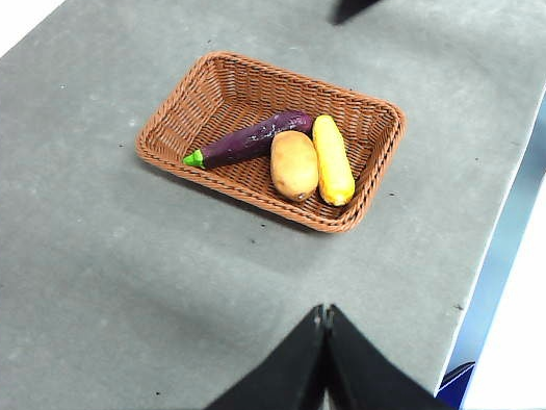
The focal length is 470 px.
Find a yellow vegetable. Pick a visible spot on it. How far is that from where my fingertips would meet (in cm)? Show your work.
Where the fingertips would meet: at (324, 319), depth ≈ 13.3 cm
Yellow vegetable: at (334, 158), depth ≈ 55.9 cm
Ahead = object depth - fingertip depth = 55.9 - 13.3 = 42.6 cm
Right of the fingertips ≈ 1.1 cm
Down from the fingertips ≈ -10.5 cm
Distance = √(ahead² + right² + down²) = √(42.6² + 1.1² + (-10.5)²) = 43.9 cm
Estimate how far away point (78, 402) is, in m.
0.48
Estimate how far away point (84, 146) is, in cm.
65.1
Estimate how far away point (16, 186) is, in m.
0.62
